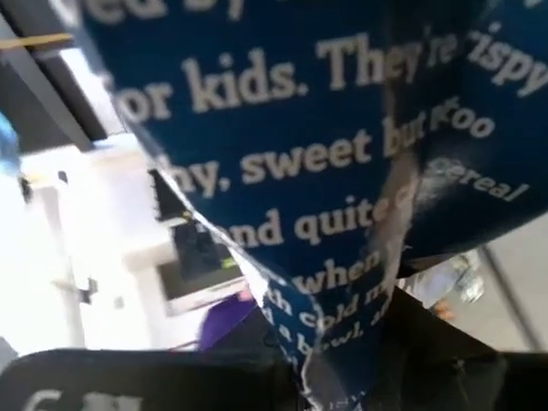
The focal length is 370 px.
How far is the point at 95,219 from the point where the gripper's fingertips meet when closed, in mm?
3510

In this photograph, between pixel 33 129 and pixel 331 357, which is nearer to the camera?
pixel 331 357

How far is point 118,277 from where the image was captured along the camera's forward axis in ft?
10.81

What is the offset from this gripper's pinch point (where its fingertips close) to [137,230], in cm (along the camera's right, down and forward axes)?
(-122.5, 19.9, 322.1)

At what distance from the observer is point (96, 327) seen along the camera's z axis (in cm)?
321.3

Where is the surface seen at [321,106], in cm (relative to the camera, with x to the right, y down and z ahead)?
(0.6, -1.2, 4.4)

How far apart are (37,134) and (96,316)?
65.48 inches

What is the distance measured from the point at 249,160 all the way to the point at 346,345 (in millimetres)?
38

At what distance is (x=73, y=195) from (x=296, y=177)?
11.860 feet

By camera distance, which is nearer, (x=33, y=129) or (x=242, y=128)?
(x=242, y=128)

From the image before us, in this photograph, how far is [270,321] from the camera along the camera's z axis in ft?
0.21

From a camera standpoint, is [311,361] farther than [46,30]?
No

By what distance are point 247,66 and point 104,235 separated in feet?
11.67

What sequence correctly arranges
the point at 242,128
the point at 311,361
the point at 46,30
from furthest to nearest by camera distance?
the point at 46,30, the point at 311,361, the point at 242,128

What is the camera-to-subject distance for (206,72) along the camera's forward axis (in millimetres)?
41

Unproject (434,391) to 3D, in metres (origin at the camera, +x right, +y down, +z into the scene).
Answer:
(0.021, 0.025, 0.048)

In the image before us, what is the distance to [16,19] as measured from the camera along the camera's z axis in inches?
102.87

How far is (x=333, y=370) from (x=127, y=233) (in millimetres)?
3505

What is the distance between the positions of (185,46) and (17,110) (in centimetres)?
373.0

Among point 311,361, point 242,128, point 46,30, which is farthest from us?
point 46,30

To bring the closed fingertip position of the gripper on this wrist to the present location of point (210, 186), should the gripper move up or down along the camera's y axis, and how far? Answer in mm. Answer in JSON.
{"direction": "up", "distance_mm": 23}

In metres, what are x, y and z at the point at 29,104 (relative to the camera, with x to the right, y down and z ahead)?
(-1.991, -0.822, 3.073)

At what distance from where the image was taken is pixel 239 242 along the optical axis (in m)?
0.05

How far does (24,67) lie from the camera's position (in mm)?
2890

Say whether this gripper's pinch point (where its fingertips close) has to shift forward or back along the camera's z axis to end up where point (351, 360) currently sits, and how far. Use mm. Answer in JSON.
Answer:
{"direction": "back", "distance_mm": 42}

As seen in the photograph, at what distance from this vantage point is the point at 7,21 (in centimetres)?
257.7

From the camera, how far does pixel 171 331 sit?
3.31m
